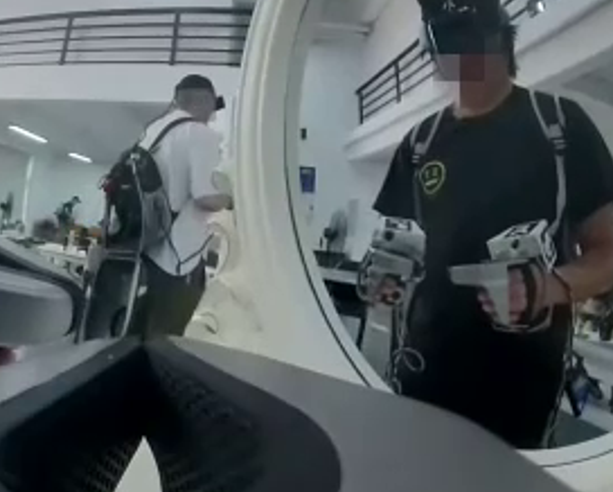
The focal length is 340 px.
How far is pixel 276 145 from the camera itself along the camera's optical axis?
36.4cm

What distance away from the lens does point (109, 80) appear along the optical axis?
9.598ft

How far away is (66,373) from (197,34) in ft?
13.01

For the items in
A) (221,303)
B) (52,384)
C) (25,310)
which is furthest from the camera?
(221,303)

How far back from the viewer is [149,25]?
2965mm

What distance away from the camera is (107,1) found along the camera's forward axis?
9.049 feet

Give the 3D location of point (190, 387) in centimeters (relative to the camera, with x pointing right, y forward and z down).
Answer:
(-2.8, 8.8, 3.9)

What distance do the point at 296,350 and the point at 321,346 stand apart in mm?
25

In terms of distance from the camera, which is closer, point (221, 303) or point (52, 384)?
point (52, 384)

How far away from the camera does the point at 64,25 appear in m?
2.66

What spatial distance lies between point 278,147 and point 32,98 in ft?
13.17

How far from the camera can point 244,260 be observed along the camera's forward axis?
0.37m

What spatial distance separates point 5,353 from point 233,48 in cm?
385.3

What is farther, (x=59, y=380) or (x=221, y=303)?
(x=221, y=303)

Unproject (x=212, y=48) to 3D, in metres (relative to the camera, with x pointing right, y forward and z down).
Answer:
(-0.877, 3.206, -2.110)

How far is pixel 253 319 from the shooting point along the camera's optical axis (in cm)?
37.1

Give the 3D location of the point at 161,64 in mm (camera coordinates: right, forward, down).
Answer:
(-1439, 3068, -1933)

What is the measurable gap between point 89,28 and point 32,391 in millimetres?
4289

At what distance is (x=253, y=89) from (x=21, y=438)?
37.8cm

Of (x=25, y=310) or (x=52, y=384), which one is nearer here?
(x=52, y=384)

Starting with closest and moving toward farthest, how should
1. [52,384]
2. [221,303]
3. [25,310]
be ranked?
[52,384], [25,310], [221,303]

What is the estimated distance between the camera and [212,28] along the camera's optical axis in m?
3.17

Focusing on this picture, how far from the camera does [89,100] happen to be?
2888 millimetres
